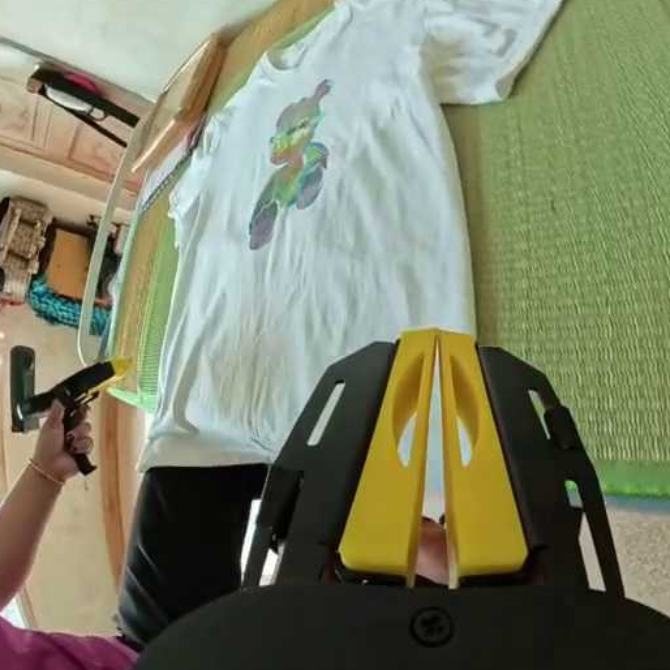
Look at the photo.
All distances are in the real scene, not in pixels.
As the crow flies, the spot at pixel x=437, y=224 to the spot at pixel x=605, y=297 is 13.9 cm.
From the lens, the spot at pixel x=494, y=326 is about 22.7 cm away.
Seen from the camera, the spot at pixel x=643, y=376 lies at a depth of 15.3 cm.
